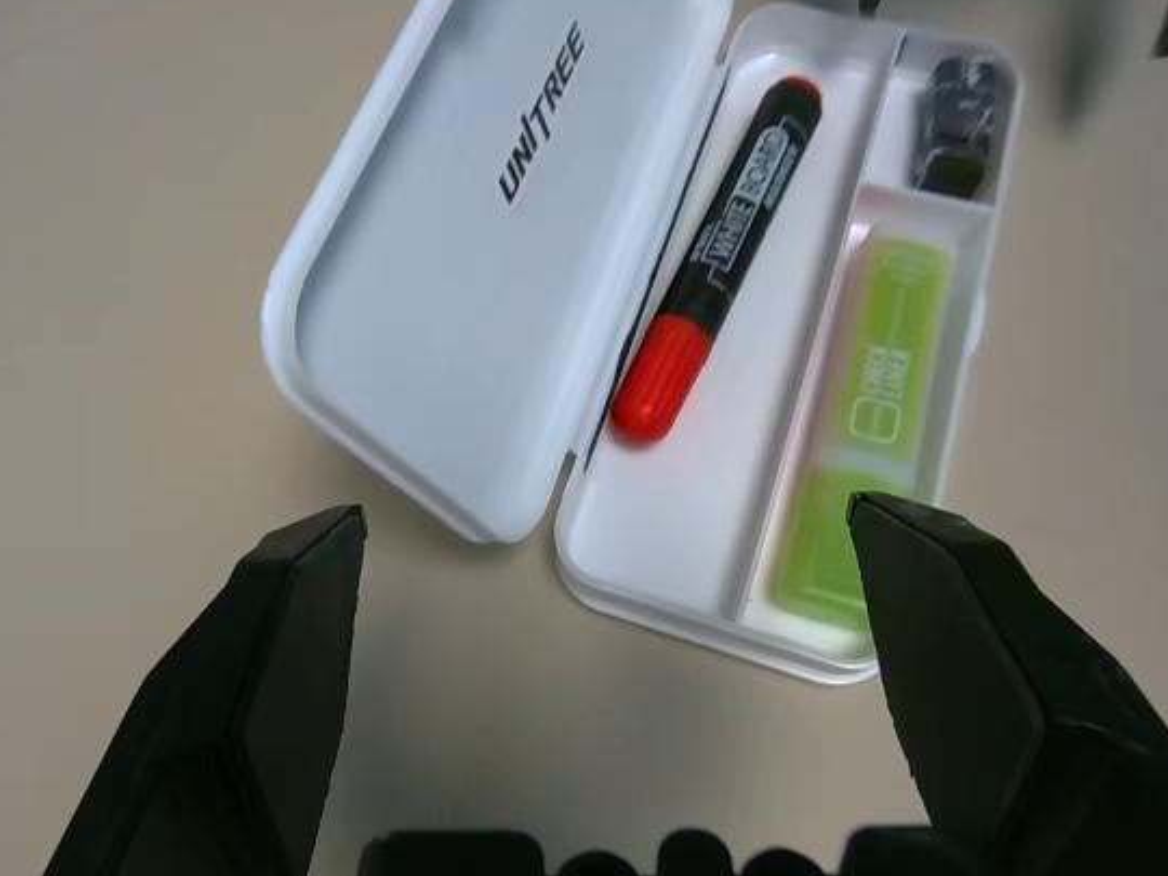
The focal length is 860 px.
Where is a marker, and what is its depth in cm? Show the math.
Position in the image: (697, 306)
Edges: (691, 247), (746, 274)
Span in pixels = sqrt((746 - 691)**2 + (274 - 247)**2) = 61 px
Real span ~ 1.6 cm
Depth = focal length * real span / span in pixels = 860 * 1.6 / 61 = 22.6 cm
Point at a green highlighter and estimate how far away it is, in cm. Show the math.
Position in the image: (870, 431)
Edges: (821, 418), (920, 444)
Span in pixels = sqrt((920 - 821)**2 + (444 - 418)**2) = 102 px
Real span ~ 2.5 cm
Depth = focal length * real span / span in pixels = 860 * 2.5 / 102 = 21.1 cm
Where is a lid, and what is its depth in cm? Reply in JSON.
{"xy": [455, 290], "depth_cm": 18.3}
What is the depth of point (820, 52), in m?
0.268
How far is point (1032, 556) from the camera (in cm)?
21.1
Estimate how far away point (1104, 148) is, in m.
0.255
